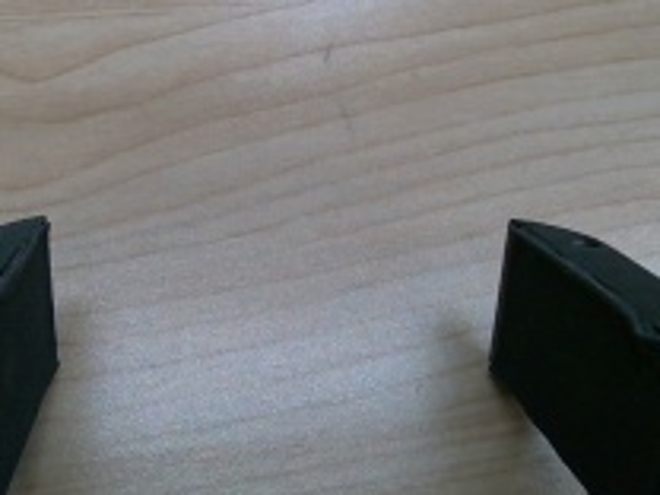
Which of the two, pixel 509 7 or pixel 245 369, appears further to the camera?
pixel 509 7

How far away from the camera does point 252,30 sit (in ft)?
0.452

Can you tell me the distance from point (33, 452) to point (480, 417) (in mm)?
66

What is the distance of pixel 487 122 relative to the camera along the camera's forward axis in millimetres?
135

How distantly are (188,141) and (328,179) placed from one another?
2.6 cm

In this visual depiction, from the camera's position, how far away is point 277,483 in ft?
0.323

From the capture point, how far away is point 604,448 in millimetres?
80

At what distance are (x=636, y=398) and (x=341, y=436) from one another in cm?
4.2

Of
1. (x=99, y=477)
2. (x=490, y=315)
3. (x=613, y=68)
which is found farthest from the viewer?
(x=613, y=68)

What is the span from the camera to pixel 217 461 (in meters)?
0.098

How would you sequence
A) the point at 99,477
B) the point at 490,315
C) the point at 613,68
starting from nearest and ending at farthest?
the point at 99,477
the point at 490,315
the point at 613,68

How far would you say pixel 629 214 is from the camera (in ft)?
0.424

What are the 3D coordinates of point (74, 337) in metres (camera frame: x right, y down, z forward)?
(-0.040, 0.014, 0.103)

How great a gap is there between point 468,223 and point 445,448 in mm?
39

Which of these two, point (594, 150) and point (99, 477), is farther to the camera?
point (594, 150)

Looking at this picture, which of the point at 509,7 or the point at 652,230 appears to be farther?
the point at 509,7

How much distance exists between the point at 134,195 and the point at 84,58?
34 millimetres

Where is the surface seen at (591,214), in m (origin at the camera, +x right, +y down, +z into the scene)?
(0.044, -0.006, 0.128)

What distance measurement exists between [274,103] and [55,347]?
0.061 m

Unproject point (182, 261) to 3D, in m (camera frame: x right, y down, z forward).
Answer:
(-0.025, 0.002, 0.112)

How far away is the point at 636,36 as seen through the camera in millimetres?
150

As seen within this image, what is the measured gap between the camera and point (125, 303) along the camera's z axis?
0.352ft

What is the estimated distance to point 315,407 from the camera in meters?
0.104
